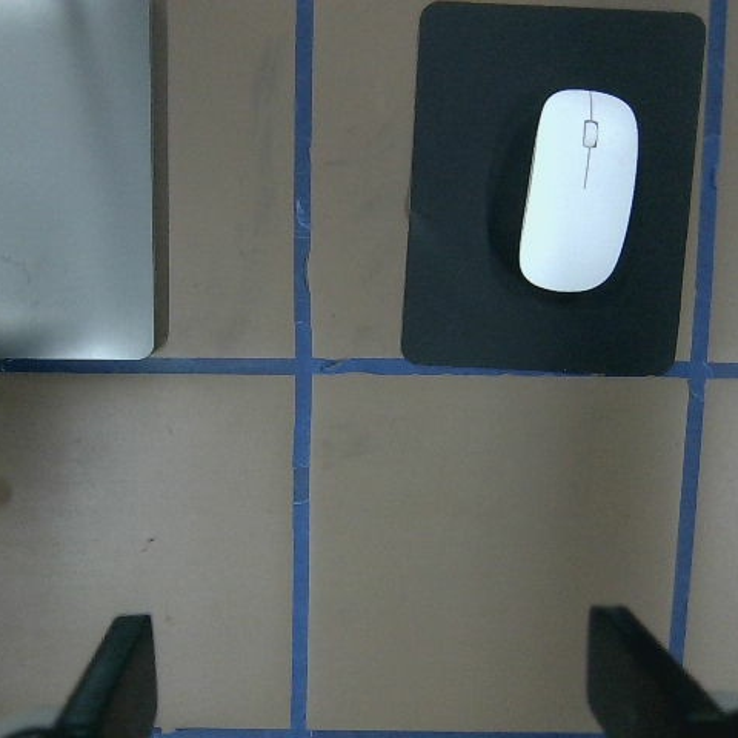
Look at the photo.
Q1. how far to the mouse from the fingertips
(Unit: m) Answer in a sentence.
A1. The mouse sits 0.32 meters from the gripper's fingertips.

